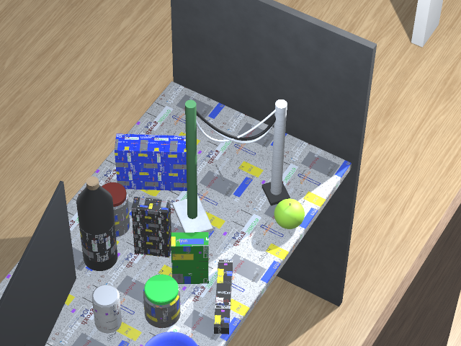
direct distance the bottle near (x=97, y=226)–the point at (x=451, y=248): 2.9 feet
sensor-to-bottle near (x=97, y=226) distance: 11.0 feet
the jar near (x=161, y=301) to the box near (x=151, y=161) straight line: 1.4 feet
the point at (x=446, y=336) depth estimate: 13.3 feet
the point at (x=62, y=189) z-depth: 9.9 feet
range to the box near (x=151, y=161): 11.7 feet
